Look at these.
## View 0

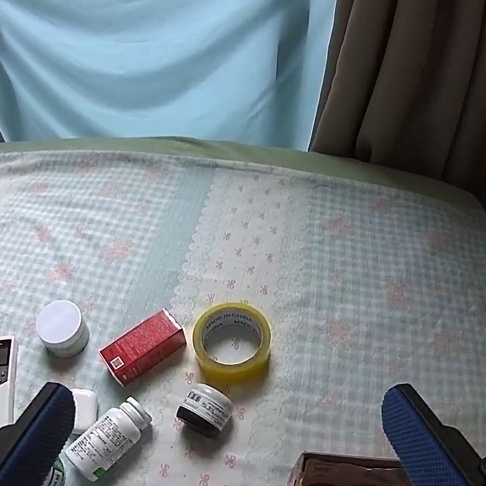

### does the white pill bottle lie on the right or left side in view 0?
left

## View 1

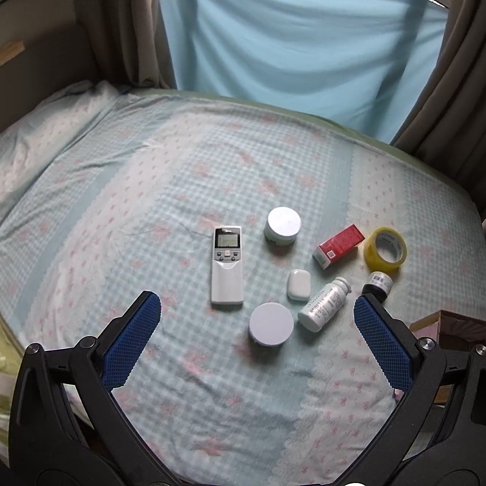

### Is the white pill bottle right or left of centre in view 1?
right

